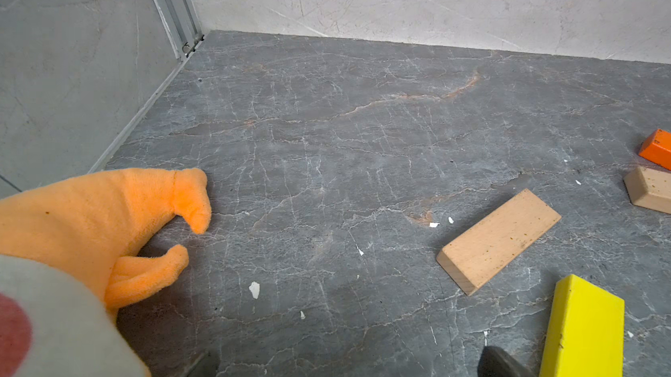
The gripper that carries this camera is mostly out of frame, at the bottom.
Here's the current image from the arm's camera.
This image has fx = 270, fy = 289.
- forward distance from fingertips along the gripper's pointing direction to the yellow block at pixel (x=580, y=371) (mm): 24
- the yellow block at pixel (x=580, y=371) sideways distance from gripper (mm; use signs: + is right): 115
